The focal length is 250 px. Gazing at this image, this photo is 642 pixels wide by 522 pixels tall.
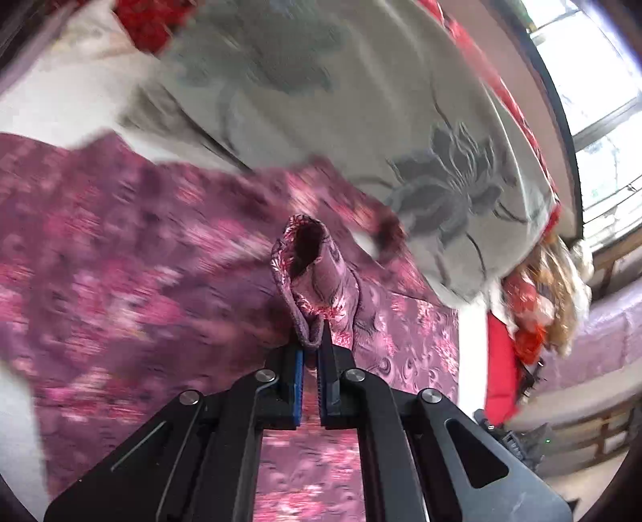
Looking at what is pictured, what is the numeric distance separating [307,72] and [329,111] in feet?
0.143

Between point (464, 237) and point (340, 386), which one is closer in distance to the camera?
point (340, 386)

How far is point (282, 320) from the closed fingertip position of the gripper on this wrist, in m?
0.056

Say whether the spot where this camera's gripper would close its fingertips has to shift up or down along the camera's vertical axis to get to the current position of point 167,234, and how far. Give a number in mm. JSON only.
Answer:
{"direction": "up", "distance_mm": 54}

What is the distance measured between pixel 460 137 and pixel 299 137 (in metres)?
0.182

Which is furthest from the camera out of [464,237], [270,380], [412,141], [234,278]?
[464,237]

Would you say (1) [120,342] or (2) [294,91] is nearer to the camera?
(1) [120,342]

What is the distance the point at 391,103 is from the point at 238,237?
0.187 m

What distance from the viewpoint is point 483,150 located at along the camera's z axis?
22.7 cm

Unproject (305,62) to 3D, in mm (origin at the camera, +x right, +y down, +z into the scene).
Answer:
(-6, -171, 160)

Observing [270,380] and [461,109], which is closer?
[270,380]

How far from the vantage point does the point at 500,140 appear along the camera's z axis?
0.708 feet

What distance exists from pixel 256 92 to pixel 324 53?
6.9 centimetres

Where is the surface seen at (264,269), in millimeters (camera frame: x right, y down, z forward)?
(-37, 4, 185)

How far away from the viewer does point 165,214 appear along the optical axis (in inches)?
5.90

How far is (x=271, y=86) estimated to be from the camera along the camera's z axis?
0.556 ft

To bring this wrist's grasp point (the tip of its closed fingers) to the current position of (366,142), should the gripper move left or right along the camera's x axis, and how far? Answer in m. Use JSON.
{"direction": "right", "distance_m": 0.052}

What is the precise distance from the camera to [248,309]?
0.551 feet

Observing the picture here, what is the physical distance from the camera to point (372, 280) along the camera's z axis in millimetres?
225

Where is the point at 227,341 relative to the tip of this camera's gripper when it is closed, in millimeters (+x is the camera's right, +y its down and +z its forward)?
(-56, 17, 21)

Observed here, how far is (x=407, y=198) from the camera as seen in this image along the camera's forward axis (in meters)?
0.265

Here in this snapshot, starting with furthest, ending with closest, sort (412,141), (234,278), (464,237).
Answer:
(464,237), (412,141), (234,278)

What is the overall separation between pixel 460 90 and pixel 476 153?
0.082m

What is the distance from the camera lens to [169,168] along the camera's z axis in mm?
160

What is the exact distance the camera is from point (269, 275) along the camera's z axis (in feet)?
0.611

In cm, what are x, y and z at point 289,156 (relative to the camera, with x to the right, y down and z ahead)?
(-2.2, -10.0, 21.5)

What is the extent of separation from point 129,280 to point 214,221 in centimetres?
7.6
